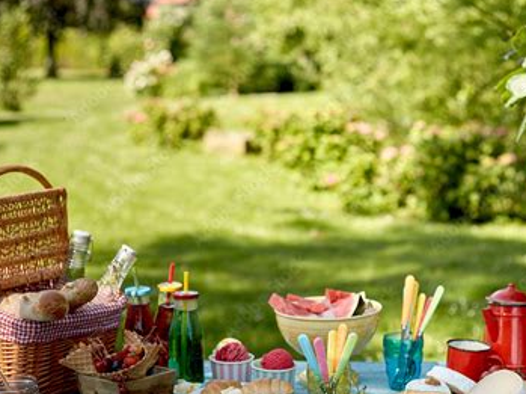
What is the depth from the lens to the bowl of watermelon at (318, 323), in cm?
277.7
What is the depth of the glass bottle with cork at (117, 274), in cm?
286.7
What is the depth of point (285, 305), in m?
2.807
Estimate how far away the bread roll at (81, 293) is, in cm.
266.6
